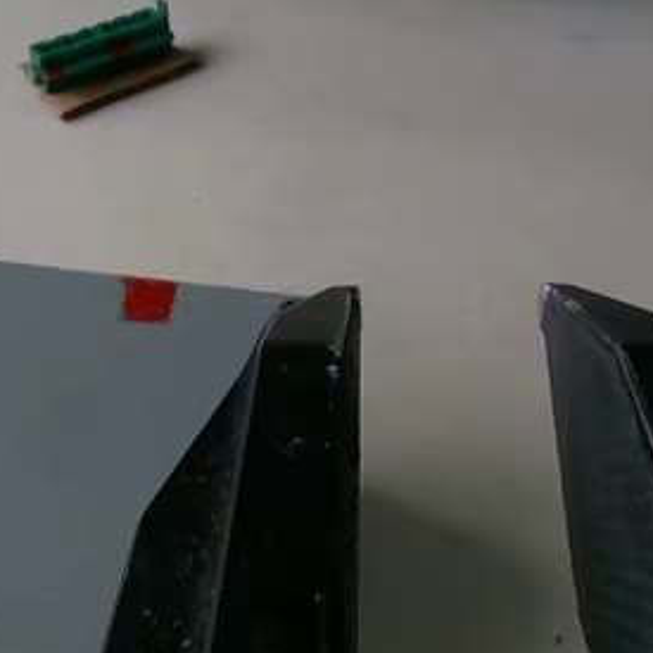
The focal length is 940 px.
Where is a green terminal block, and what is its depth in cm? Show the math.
Pixel: (81, 55)
Endpoints: (31, 74), (168, 25)
Span in the image = sqrt((168 - 31)**2 + (74 - 25)**2) = 145 px
Physical span ~ 4.6 cm
Depth = focal length * physical span / span in the image = 940 * 4.6 / 145 = 29.8 cm
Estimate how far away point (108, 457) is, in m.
0.144
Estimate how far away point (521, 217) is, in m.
0.272
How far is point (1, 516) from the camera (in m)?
0.136
